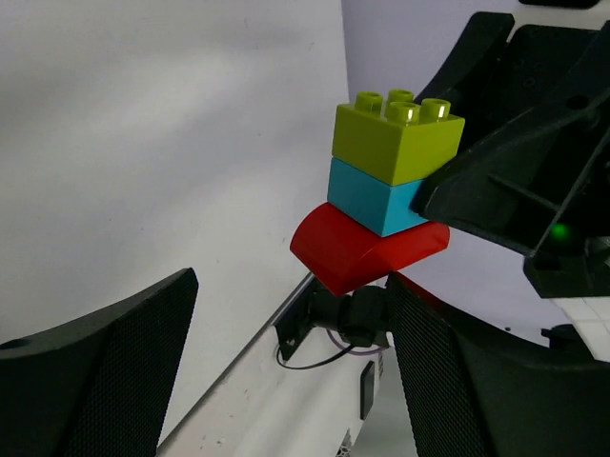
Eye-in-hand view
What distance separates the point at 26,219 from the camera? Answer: Approximately 9.8 inches
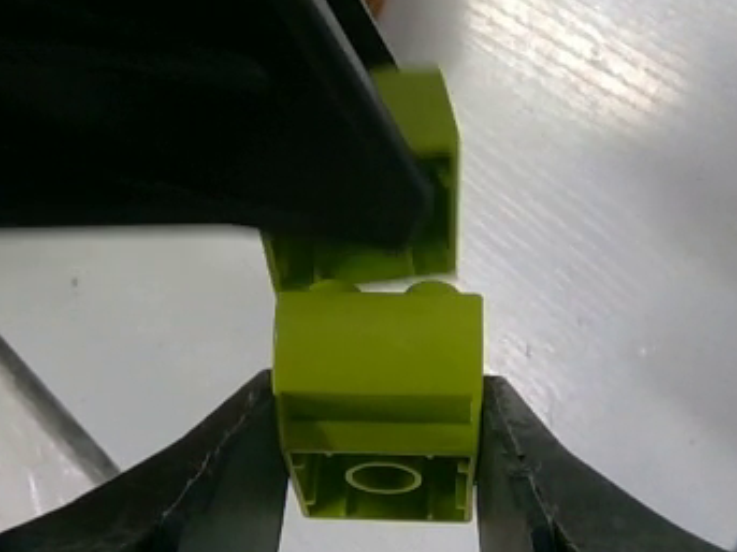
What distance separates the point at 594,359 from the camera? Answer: Approximately 10.7 inches
